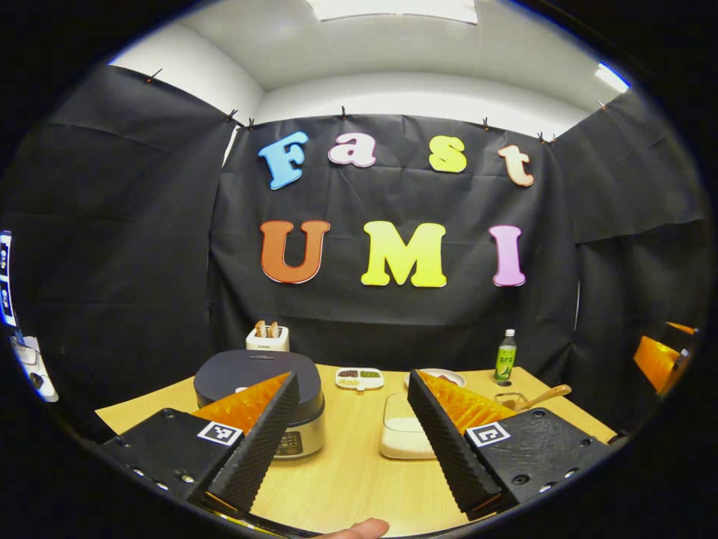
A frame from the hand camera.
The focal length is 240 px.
viewer distance to pixel (379, 353):
92.3 centimeters
pixel of the green bottle:
(505, 356)
depth reading for pixel (461, 351):
89.0 centimeters
